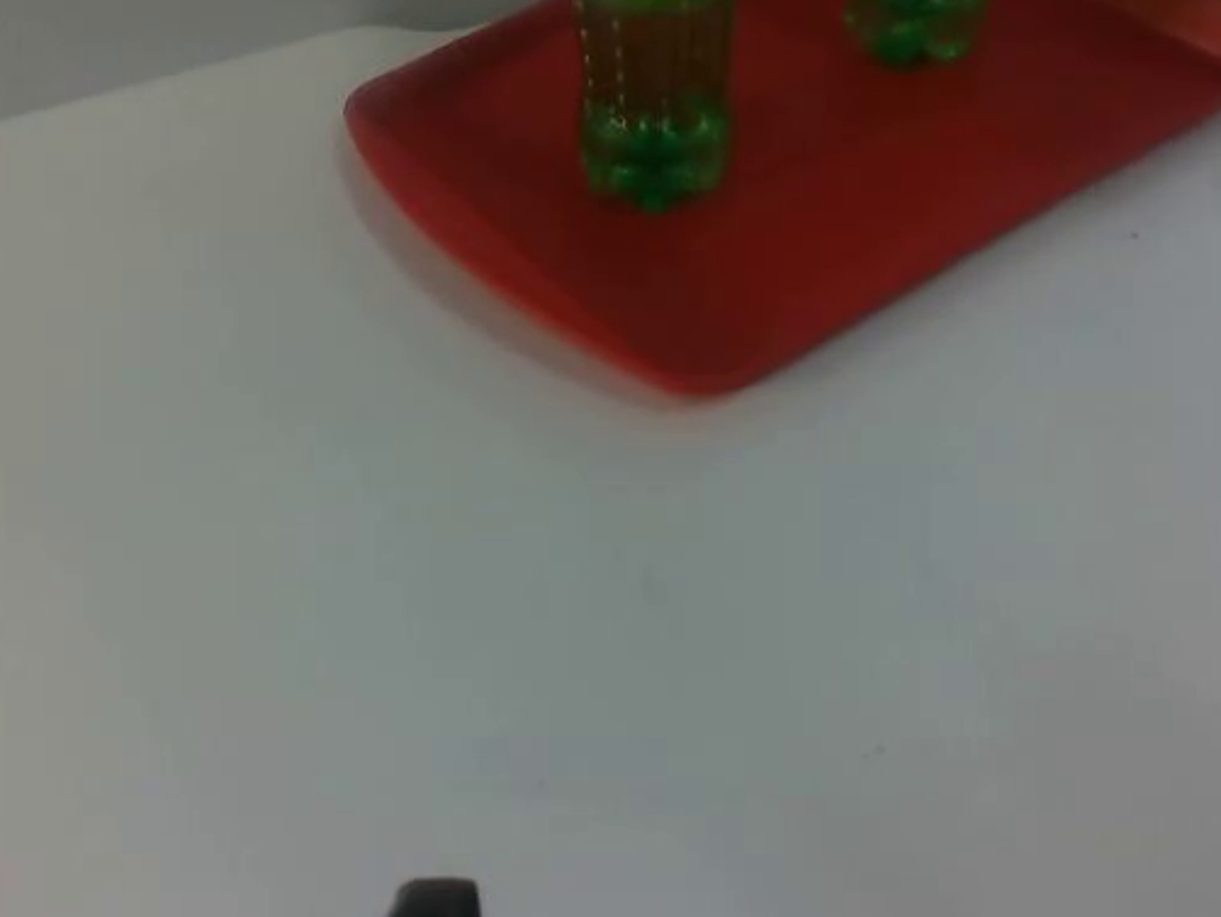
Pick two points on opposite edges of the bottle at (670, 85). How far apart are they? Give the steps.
Real size ≈ 5.7 cm
Endpoints: (584, 85), (726, 85)
Apparent size = 726 − 584 = 142 px
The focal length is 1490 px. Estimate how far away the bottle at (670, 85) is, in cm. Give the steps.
Depth = focal length × real size / apparent size = 1490 × 5.7 / 142 = 59.8 cm
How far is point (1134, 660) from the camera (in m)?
0.471
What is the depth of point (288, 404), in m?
0.576
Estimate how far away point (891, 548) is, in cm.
50.8
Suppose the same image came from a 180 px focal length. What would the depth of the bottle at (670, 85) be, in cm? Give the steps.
Depth = focal length × real size / apparent size = 180 × 5.7 / 142 = 7.2 cm
